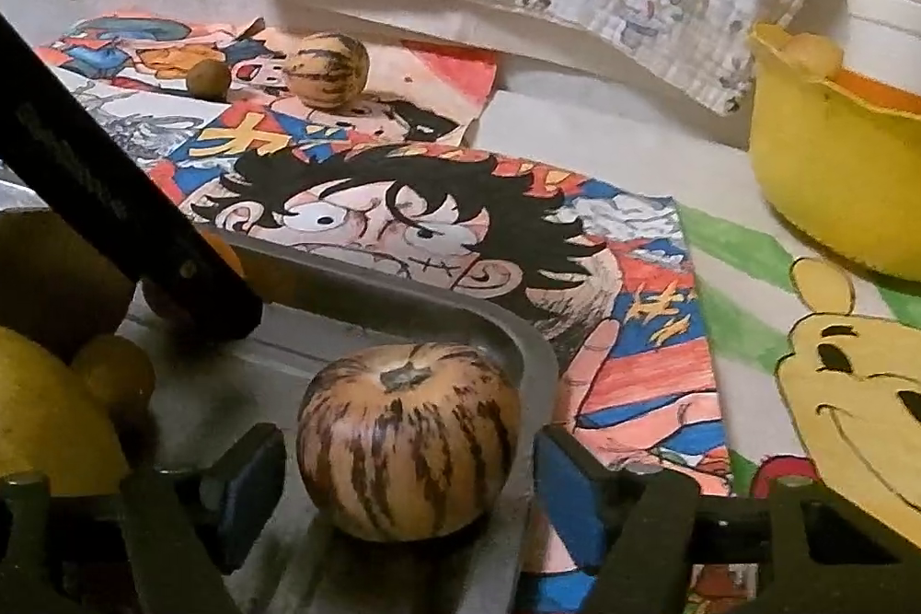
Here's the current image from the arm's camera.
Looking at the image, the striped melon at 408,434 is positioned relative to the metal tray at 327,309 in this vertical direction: down.
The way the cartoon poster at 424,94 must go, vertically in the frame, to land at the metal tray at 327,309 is down.
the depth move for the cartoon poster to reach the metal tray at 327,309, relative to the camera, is closer
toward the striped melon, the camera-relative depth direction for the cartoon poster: closer
